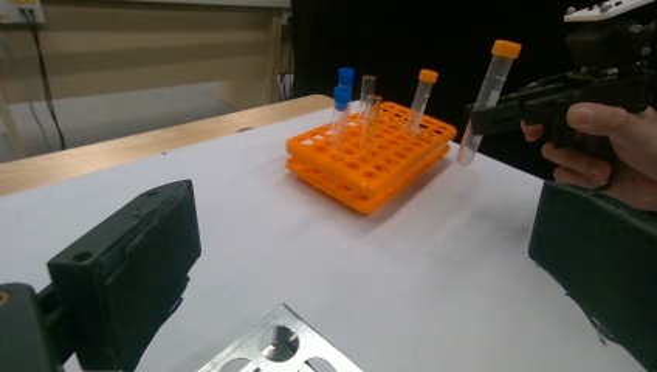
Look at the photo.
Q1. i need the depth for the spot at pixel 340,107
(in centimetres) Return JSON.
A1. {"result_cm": 32.1}

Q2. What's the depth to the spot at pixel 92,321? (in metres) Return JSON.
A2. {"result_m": 0.057}

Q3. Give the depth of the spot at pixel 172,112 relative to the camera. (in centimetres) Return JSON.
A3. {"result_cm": 199.1}

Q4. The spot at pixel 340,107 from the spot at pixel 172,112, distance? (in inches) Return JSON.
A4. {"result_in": 76.5}

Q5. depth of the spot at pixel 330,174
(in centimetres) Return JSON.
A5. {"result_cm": 35.3}

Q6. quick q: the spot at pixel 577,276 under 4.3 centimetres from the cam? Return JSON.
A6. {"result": false}

